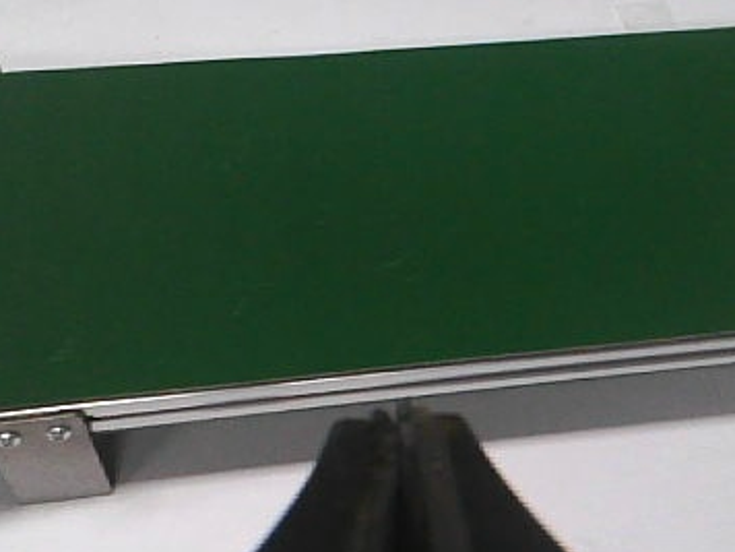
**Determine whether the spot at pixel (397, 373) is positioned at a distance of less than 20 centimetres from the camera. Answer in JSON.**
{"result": false}

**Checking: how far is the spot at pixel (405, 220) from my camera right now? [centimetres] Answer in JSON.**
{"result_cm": 37.4}

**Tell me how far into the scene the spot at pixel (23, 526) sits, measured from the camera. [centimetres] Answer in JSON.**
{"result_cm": 37.8}

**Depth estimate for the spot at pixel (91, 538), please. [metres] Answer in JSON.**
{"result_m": 0.377}

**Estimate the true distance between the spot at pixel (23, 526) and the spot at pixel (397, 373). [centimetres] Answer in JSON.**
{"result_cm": 15.2}

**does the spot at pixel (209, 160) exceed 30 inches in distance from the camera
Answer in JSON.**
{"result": false}

